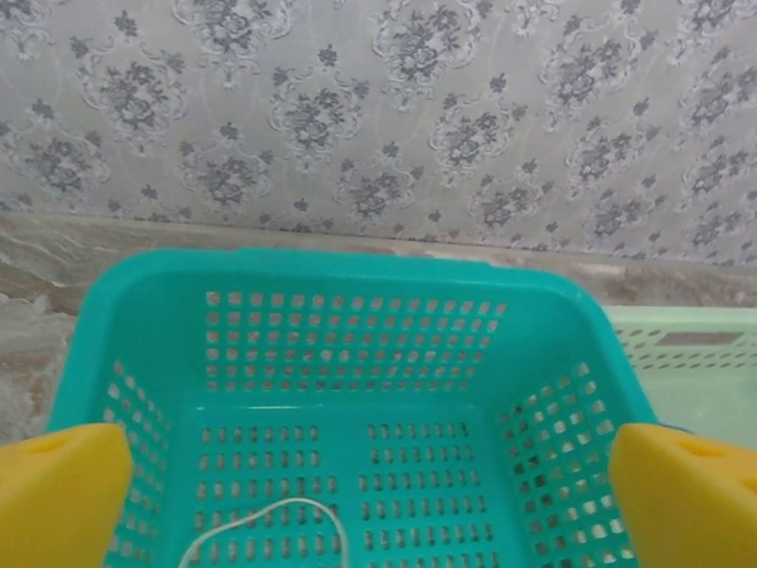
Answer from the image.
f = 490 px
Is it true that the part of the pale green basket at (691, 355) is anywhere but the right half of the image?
no
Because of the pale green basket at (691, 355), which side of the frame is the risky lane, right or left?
right
